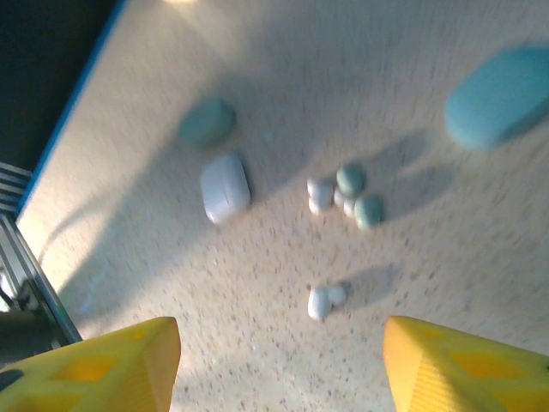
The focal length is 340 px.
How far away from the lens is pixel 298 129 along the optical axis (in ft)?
0.927

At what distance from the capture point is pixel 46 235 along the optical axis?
502 millimetres

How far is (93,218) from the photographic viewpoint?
436 millimetres

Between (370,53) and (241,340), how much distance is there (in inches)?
9.62

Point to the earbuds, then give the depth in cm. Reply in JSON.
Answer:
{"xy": [502, 94], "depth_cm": 17.6}

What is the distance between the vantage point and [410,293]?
19.9cm

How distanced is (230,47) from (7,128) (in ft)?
1.552

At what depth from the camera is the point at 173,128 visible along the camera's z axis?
15.28 inches

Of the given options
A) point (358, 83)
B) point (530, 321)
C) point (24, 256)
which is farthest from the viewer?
point (24, 256)

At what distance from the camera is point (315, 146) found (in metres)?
0.268

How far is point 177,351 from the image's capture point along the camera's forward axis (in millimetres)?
94

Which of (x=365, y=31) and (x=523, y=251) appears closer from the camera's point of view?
(x=523, y=251)

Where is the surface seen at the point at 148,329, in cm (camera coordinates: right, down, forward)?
(-3.1, 2.9, 8.2)

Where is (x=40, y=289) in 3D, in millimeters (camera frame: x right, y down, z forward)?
(-326, 111, 461)

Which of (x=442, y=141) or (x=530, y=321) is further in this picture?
(x=442, y=141)

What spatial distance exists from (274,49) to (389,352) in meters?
0.309

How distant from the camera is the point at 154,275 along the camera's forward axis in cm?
33.4

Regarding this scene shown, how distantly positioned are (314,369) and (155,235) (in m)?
0.215

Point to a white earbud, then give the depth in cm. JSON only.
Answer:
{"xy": [322, 300], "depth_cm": 21.5}
